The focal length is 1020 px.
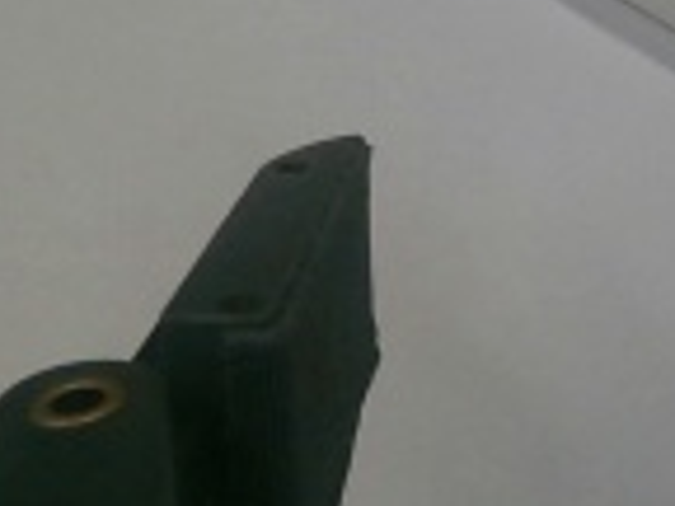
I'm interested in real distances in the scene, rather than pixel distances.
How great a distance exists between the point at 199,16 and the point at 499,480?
14.3 cm

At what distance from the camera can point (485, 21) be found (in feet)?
0.847

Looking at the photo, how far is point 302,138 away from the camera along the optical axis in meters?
0.239

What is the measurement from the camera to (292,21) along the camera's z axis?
262 mm

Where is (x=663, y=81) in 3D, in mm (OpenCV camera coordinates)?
(81, -42, 243)

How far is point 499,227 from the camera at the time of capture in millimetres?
221

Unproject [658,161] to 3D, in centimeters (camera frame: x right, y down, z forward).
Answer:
(7.5, -2.1, 22.9)

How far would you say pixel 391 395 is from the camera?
20.0 centimetres

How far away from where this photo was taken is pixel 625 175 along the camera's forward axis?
22.7 centimetres

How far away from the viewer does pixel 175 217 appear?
22.8 cm

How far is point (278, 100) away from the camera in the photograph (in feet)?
0.807

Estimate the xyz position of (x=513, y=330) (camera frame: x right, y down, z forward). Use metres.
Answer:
(0.036, 0.016, 0.207)

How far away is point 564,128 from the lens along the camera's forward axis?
0.774 ft

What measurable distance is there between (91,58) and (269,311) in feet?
0.648

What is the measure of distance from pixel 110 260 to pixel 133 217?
11 mm

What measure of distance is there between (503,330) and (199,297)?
0.137 meters
